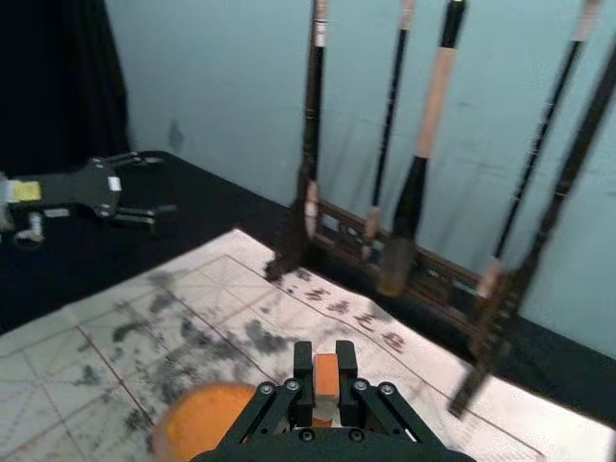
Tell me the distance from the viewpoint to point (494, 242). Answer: 17.0 inches
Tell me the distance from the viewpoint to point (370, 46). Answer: 18.0 inches
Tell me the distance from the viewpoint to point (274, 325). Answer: 16.1 inches
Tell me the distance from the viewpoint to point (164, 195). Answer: 26.1 inches
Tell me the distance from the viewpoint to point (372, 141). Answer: 19.6 inches
